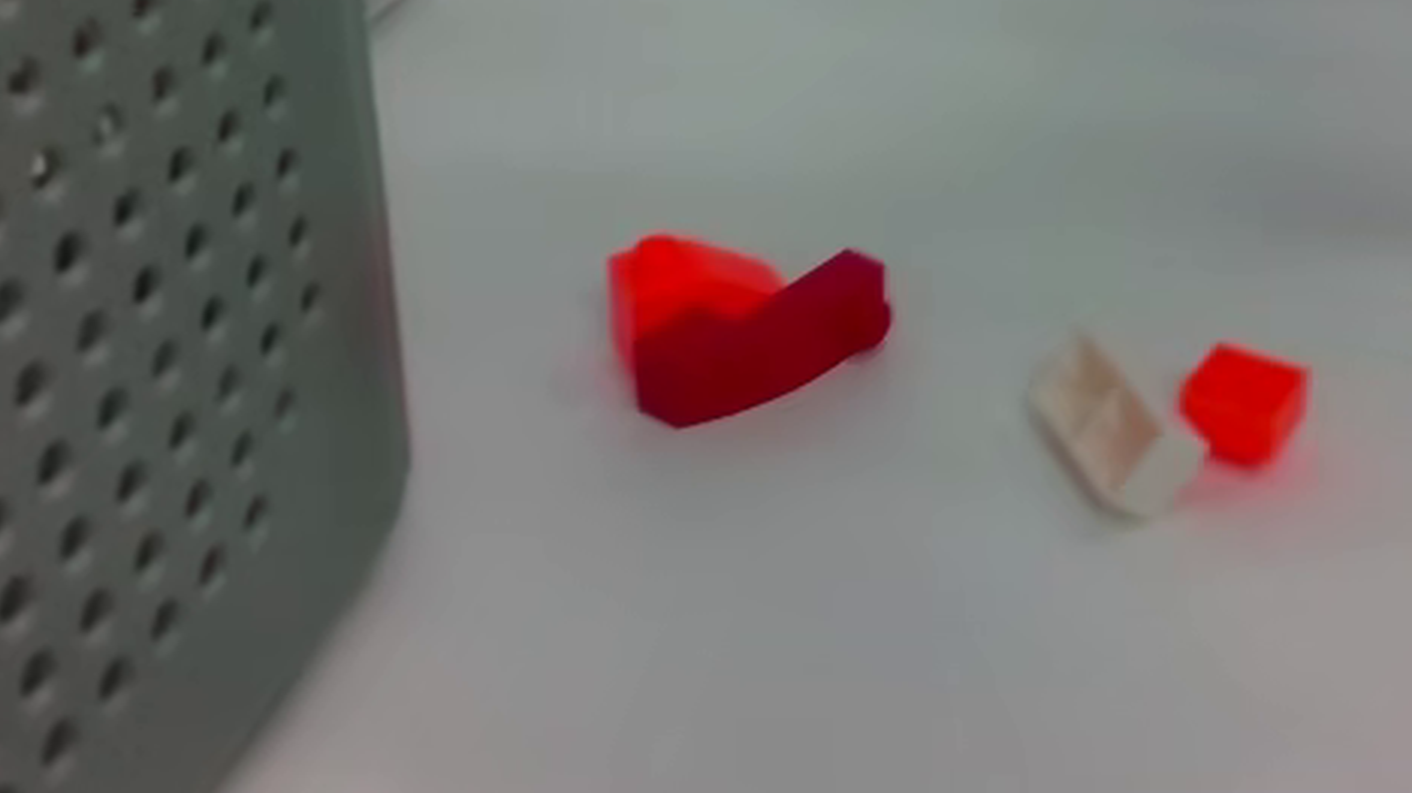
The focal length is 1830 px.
1. Tell me if the small red block seen at 1241,399 is wider than 0.7 cm.
yes
2. How much distance separates the camera from the small red block seen at 1241,399? [centimetres]
29.4
3. What's the straight distance from the white block seen at 1117,432 over to the small red block seen at 1241,399? [centimetres]
2.1
